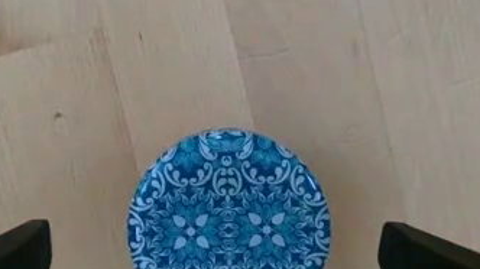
The Euclidean distance from the gripper fingertips to the blue patterned tin at [230, 226] is 3.1 centimeters.
